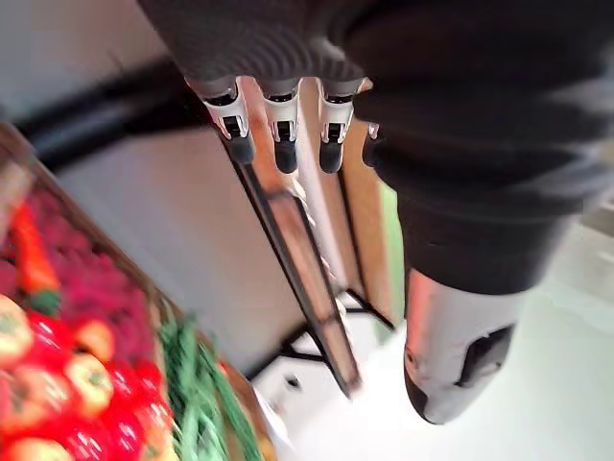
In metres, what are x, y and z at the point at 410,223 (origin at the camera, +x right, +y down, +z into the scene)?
(0.027, -0.004, 0.082)

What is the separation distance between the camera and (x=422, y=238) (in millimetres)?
80

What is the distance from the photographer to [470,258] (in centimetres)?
7.3

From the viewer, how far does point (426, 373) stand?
109 millimetres

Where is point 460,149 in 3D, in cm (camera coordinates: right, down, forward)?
(3.0, -1.9, 6.1)

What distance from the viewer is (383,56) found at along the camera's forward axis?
56 millimetres

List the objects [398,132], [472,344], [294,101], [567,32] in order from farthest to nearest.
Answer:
[294,101] → [472,344] → [398,132] → [567,32]

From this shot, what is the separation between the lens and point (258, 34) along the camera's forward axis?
69mm

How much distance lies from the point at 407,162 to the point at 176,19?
64 mm

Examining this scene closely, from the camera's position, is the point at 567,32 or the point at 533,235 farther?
the point at 533,235

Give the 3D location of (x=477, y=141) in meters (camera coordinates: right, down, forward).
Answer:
(0.032, -0.019, 0.058)

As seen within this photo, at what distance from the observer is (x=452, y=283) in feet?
0.262

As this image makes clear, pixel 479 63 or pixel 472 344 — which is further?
pixel 472 344

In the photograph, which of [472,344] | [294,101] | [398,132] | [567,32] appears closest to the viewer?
[567,32]

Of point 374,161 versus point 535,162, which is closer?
point 535,162

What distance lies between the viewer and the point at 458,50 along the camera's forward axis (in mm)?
51

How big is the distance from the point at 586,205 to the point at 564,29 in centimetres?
3.7

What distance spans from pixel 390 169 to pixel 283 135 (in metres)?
0.129

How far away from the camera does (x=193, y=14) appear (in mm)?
65

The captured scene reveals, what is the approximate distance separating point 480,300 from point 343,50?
0.231 feet

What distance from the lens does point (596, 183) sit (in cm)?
6.1

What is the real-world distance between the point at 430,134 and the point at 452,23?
0.019 meters
